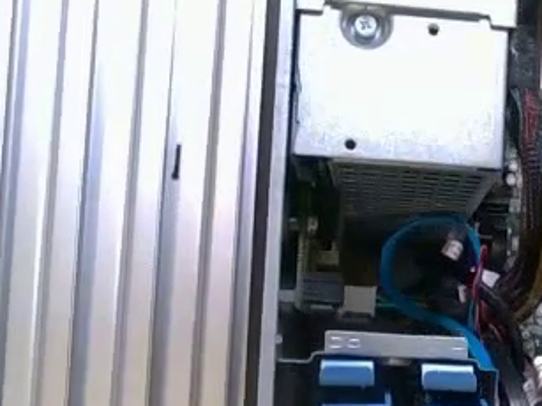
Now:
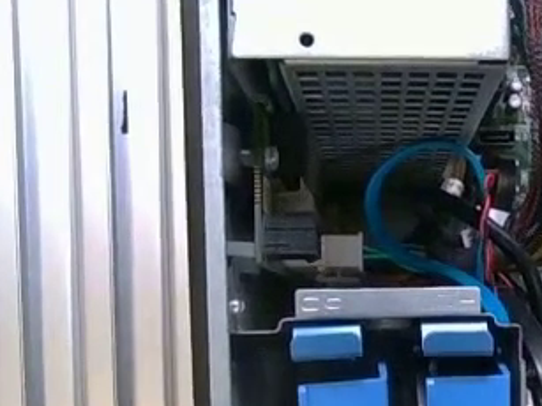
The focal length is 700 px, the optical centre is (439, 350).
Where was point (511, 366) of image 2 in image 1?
[488, 401]
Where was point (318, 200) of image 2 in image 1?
[342, 254]
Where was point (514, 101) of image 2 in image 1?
[510, 180]
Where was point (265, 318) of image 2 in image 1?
[296, 349]
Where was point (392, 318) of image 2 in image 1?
[398, 357]
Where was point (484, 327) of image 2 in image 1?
[470, 369]
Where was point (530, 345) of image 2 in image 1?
[506, 386]
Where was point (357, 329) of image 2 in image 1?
[371, 364]
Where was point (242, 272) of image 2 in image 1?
[281, 312]
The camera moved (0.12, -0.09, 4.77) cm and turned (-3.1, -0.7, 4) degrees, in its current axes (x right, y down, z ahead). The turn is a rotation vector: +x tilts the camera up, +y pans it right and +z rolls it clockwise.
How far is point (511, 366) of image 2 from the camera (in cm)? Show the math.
Match in image 1: (488, 401)
Lens distortion: small
Corrected for the turn = (488, 401) rotated by (3.1, 0.7, -4) degrees = (499, 359)
Shift in x = 499 − 511 = -12 px
Pixels from centre = 499 − 439 = 60 px
Depth = (focal length × move right − pixels from centre × move ahead) ÷ shift = (700 × 0.12 − 60 × 4.77) ÷ (-12) = (84 − 286.2) ÷ (-12) = -202.2 ÷ (-12) = 16.8 cm
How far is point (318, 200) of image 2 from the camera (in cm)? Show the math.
Match in image 1: (342, 254)
Lens distortion: small
Corrected for the turn = (342, 254) rotated by (3.1, 0.7, -4) degrees = (342, 222)
Shift in x = 342 − 318 = 24 px
Pixels from centre = 342 − 439 = -97 px
Depth = (focal length × move right − pixels from centre × move ahead) ÷ shift = (700 × 0.12 − (-97) × 4.77) ÷ 24 = (84 − (-462.69)) ÷ 24 = 546.69 ÷ 24 = 22.8 cm
